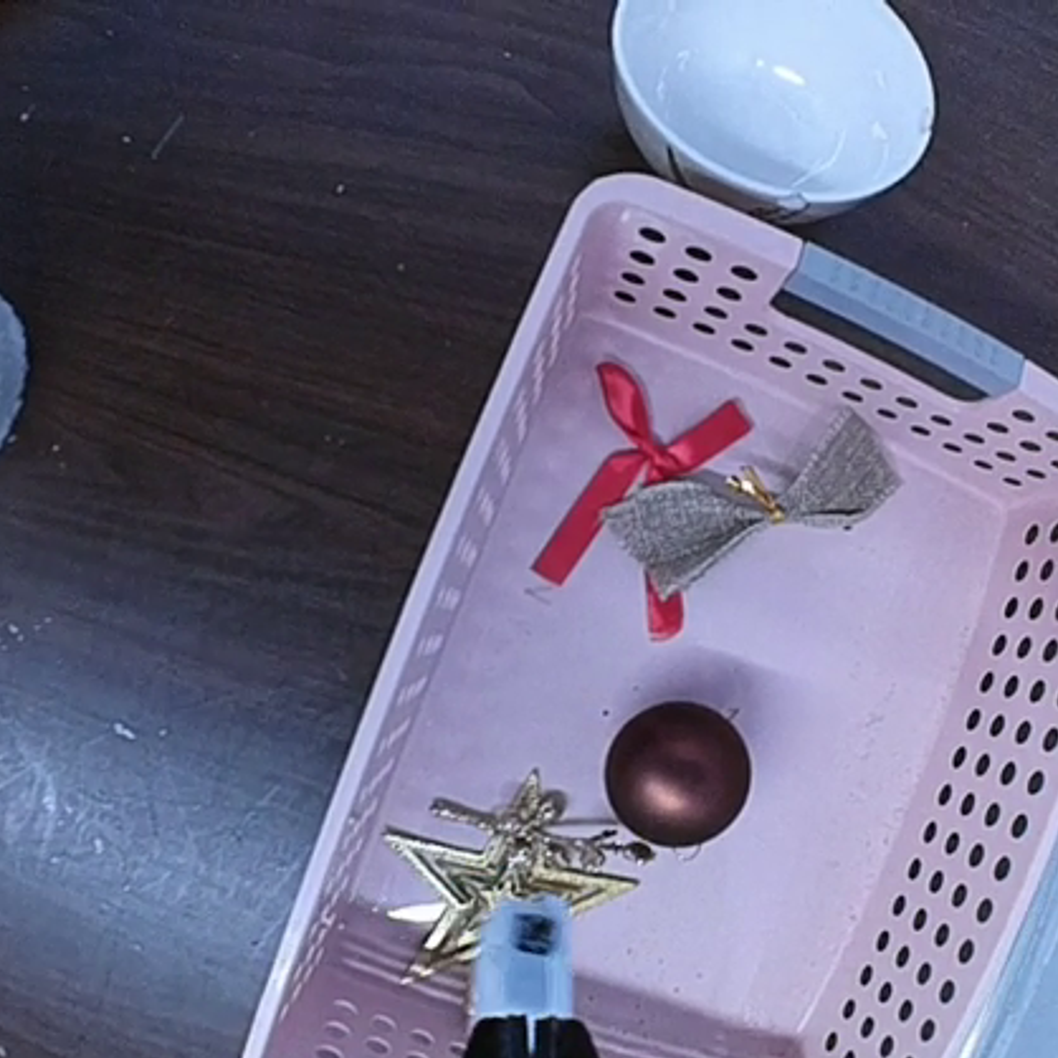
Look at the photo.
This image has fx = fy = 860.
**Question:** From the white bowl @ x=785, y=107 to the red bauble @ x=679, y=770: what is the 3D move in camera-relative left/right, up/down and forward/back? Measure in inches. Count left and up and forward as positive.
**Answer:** [2.2, -9.7, -1.0]

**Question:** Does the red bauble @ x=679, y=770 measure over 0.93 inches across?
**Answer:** yep

